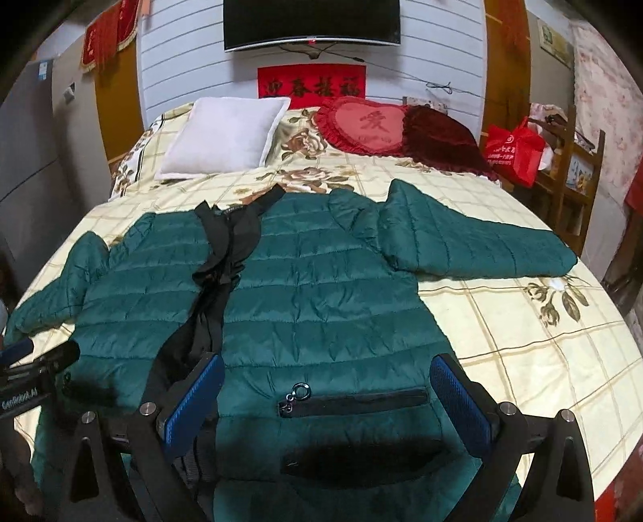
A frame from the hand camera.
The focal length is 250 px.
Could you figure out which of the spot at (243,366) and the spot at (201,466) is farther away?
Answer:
The spot at (243,366)
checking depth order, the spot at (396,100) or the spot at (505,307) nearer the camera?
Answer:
The spot at (505,307)
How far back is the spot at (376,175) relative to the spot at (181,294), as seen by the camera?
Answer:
Roughly 347 millimetres
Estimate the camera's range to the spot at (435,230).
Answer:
Roughly 300 millimetres
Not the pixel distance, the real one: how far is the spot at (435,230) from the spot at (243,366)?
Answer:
Roughly 278 millimetres
